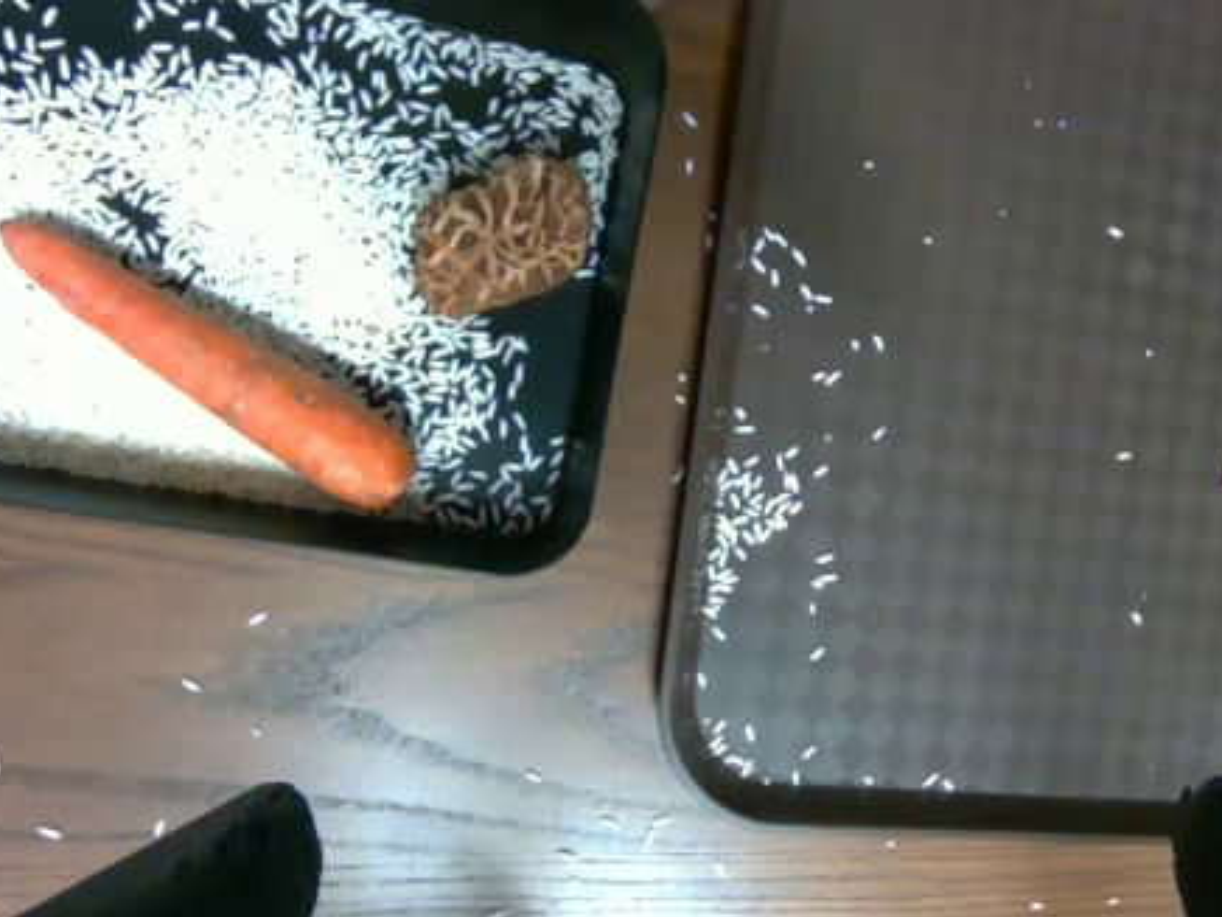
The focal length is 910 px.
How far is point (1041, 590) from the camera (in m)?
0.365
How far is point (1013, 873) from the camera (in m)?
0.371
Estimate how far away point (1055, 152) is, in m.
0.359
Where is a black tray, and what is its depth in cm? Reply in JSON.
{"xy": [1083, 621], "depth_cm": 37.0}
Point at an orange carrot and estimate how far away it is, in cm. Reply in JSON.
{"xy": [315, 430], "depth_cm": 27.5}
